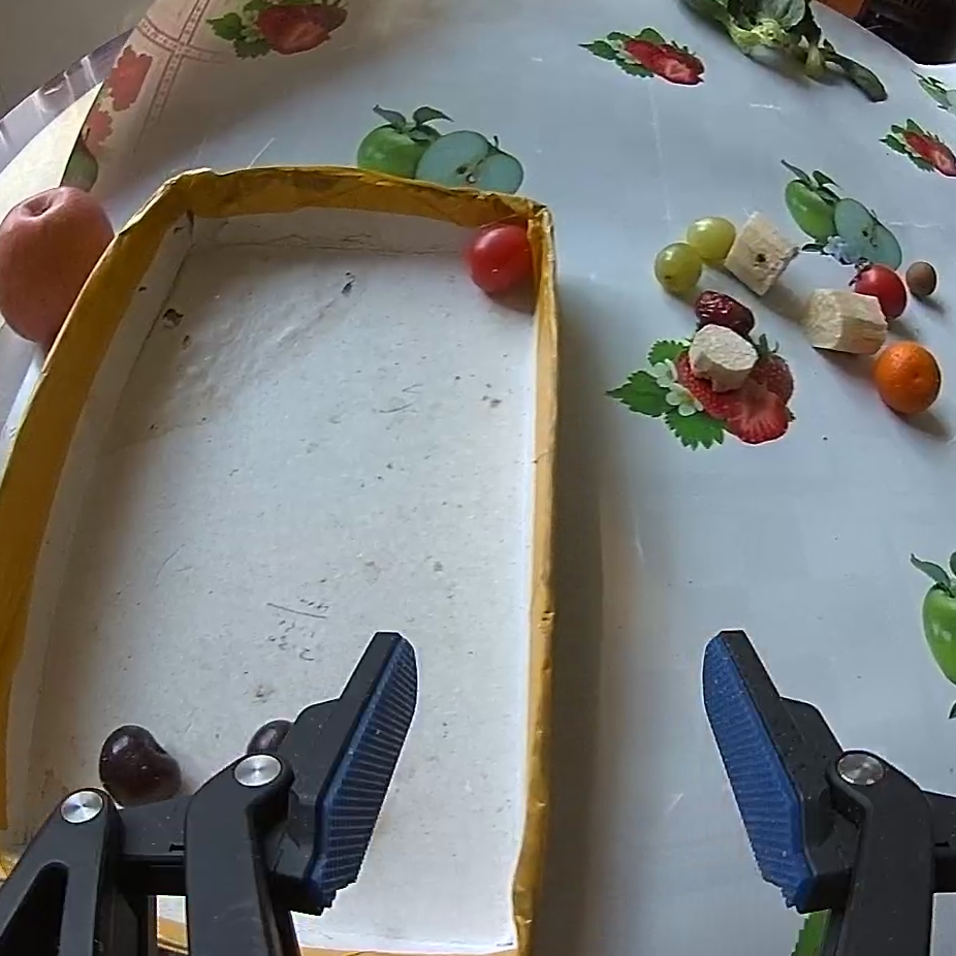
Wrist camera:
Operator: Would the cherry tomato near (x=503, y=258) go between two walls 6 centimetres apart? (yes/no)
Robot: yes
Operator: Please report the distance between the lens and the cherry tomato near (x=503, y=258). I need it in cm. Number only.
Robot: 26.3
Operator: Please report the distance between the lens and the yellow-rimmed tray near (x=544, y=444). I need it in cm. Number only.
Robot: 21.0
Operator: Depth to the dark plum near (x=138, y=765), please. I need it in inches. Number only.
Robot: 5.9
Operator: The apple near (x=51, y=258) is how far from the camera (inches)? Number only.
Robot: 7.9
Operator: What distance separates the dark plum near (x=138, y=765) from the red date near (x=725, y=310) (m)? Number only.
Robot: 0.298
